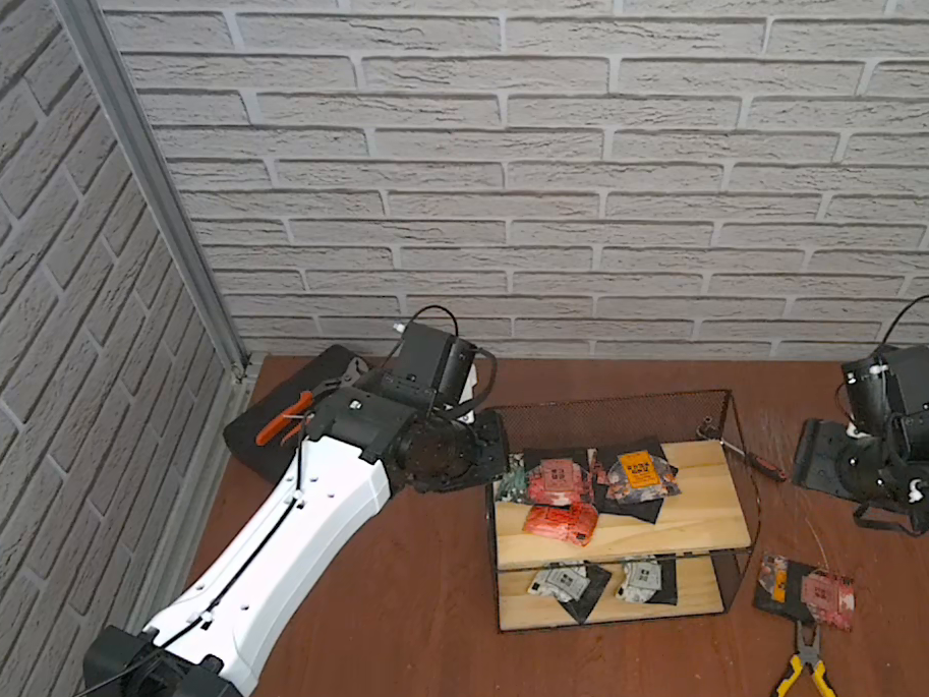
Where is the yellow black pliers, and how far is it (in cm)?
(807, 634), 92.3 cm
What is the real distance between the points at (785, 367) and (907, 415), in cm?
70.1
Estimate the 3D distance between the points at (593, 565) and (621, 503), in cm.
15.3
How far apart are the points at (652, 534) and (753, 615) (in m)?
0.222
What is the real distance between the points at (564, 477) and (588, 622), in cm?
20.0
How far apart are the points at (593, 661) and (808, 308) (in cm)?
66.8
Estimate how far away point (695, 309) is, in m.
1.190
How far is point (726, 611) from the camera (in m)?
0.944
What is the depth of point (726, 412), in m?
0.885
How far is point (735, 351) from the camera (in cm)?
126.1
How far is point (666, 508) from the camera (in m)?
0.852
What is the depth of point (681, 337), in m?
1.241
